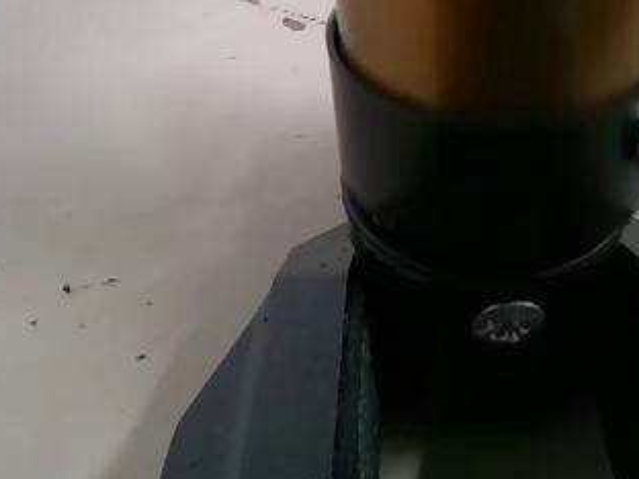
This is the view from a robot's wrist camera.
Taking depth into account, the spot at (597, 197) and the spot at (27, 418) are 0.074 meters apart.
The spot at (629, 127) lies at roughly 0.062 meters from the camera.
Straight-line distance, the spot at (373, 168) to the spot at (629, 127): 0.021 meters.
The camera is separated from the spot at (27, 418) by 0.104 meters.
